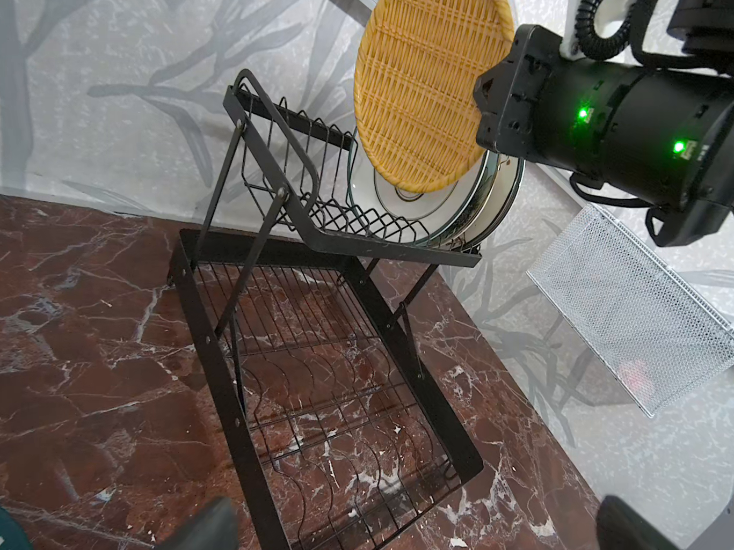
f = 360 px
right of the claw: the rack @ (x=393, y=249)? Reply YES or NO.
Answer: NO
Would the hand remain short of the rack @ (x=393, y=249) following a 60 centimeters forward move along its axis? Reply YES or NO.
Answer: NO
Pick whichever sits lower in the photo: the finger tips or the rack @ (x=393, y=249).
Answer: the finger tips
